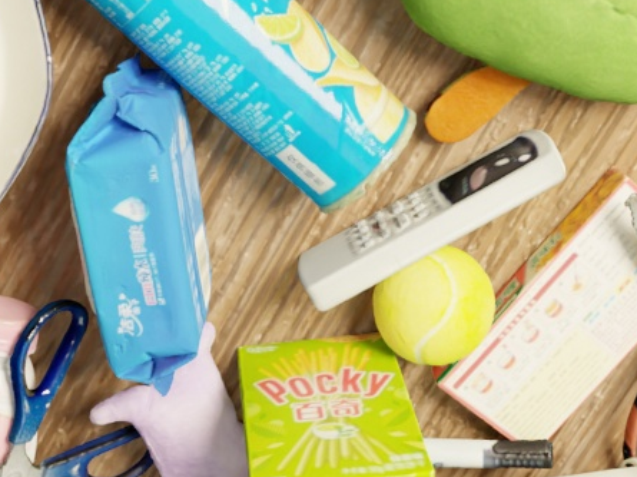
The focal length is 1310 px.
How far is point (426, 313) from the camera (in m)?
0.67
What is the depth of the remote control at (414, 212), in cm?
68.8
